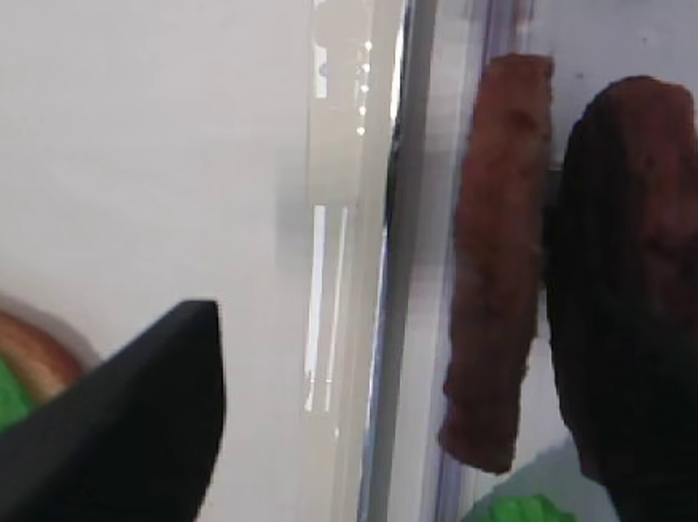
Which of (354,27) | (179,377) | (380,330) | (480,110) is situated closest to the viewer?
(179,377)

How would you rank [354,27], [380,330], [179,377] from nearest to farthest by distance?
[179,377] < [354,27] < [380,330]

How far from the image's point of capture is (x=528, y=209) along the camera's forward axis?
139 millimetres

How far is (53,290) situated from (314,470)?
0.096 meters

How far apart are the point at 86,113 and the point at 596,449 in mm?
170

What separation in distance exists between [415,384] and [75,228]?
112mm

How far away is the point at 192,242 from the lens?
0.770 feet

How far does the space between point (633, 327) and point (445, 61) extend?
13.1 centimetres

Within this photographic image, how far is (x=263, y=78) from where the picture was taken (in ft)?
0.721

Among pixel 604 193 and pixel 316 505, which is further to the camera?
pixel 316 505

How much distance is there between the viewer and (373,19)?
0.699 feet

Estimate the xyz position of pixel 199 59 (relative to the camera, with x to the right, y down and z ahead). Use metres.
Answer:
(-0.042, -0.057, 0.220)

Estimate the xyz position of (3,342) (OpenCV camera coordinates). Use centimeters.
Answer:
(-9.5, 2.2, 22.8)

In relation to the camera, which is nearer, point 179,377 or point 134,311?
point 179,377

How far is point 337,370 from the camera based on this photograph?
0.797ft

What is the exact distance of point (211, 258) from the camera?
23.6 cm

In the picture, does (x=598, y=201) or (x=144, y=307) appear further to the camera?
(x=144, y=307)

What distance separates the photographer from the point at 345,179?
0.742 ft

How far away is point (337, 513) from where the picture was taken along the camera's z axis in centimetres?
25.6

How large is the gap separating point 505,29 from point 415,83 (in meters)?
0.030

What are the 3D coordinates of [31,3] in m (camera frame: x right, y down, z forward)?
(-0.088, -0.071, 0.219)

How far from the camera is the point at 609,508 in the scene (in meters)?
0.253
